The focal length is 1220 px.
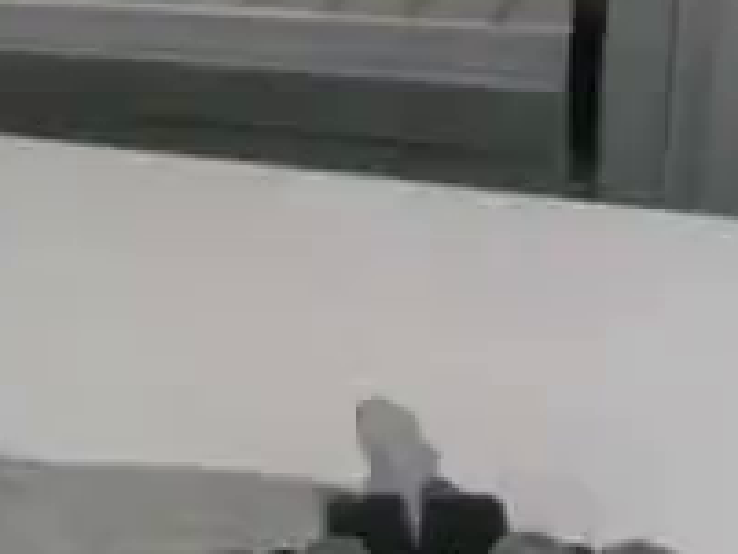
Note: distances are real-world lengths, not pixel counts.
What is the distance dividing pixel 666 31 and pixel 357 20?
38.1 cm

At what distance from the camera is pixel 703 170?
1.16 meters

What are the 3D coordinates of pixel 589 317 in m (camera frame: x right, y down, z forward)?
(0.054, 0.010, 0.298)

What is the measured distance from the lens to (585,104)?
0.63m

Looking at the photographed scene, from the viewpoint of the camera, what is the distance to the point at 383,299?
1.023 ft

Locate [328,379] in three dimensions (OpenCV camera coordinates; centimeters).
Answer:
(-0.9, 2.3, 27.8)

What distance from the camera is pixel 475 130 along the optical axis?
1126mm

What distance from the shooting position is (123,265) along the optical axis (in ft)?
1.09

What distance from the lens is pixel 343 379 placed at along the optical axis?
278mm

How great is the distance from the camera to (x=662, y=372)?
276 millimetres

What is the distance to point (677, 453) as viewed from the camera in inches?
9.76

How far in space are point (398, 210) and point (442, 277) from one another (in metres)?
0.04

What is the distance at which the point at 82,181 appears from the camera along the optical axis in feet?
1.27

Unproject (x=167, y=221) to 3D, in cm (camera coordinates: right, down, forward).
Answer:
(-5.9, -1.6, 35.9)
